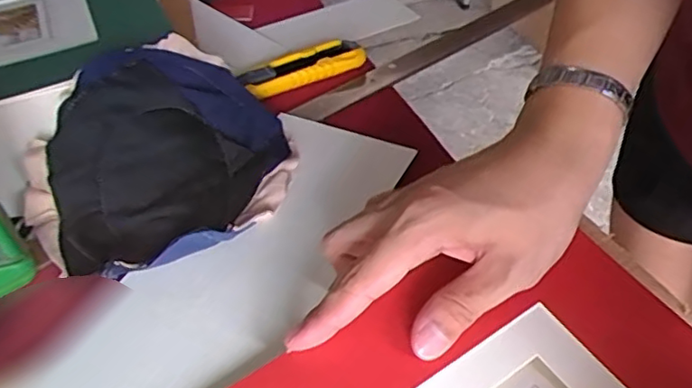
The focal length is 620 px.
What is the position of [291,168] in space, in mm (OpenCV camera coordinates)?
(-36, -17, 403)

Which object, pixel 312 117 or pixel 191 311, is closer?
pixel 191 311

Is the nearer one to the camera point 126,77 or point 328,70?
point 126,77

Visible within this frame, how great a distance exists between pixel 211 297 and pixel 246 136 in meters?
0.124

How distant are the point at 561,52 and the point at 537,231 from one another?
99 mm

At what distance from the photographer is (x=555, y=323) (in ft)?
1.001

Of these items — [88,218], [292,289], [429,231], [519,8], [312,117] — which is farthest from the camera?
[519,8]

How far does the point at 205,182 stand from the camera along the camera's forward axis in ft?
1.293

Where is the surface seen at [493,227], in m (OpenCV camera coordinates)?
(0.066, 0.015, 0.276)

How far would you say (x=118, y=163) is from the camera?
389mm

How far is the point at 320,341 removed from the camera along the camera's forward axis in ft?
0.966

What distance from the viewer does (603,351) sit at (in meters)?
0.306

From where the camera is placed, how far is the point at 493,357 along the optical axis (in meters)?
0.295

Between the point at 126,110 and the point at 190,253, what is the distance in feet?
0.346

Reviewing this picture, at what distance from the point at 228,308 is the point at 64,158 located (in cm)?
14.7

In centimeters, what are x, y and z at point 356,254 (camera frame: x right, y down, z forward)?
(0.5, 3.0, 31.2)

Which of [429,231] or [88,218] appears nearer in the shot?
[429,231]

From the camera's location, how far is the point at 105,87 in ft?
1.260

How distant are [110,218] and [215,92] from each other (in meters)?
0.108

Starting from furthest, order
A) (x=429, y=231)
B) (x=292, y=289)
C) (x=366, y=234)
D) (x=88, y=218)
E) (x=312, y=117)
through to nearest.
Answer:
(x=312, y=117) → (x=88, y=218) → (x=292, y=289) → (x=366, y=234) → (x=429, y=231)

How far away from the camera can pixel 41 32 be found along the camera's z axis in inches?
18.96

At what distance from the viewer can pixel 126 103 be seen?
39.0cm

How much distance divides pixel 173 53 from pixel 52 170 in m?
0.106
